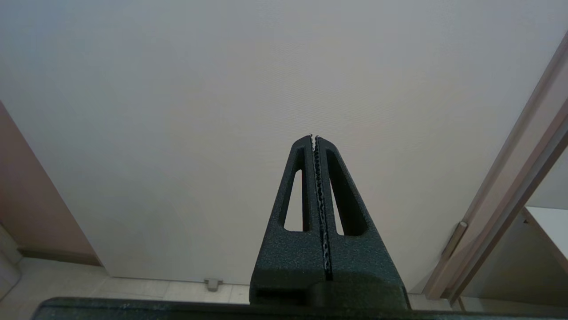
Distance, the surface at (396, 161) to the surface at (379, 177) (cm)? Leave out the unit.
4.3
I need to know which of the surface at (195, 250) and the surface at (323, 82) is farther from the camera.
surface at (195, 250)
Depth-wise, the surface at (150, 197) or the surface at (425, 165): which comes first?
surface at (425, 165)
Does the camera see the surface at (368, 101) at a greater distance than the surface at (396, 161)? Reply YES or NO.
NO
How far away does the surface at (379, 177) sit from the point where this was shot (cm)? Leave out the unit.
48.3
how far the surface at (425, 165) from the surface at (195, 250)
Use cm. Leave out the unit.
54.7
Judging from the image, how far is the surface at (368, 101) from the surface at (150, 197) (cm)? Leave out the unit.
44.4
